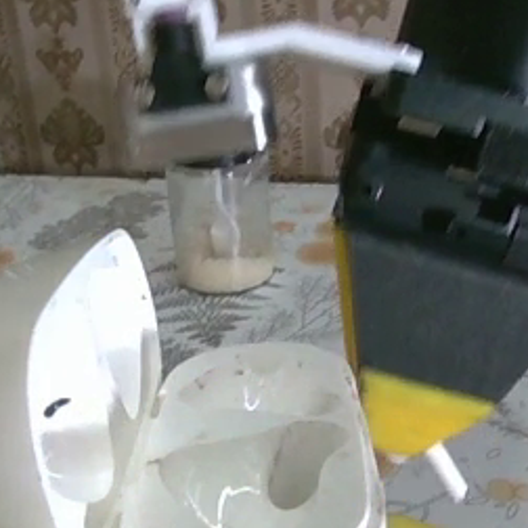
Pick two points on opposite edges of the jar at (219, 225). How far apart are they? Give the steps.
True span ≈ 6.3 cm
Edge pixels: (172, 228), (270, 222)
Span in pixels = sqrt((270 - 172)^2 + (228 - 222)^2) = 98 px
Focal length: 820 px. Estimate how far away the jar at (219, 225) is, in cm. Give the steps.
Depth = focal length * true span / span in pixels = 820 * 6.3 / 98 = 52.7 cm
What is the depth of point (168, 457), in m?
0.068
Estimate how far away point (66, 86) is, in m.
0.776
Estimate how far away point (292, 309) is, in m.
0.504
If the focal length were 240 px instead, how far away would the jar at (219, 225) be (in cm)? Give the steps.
Depth = focal length * true span / span in pixels = 240 * 6.3 / 98 = 15.4 cm
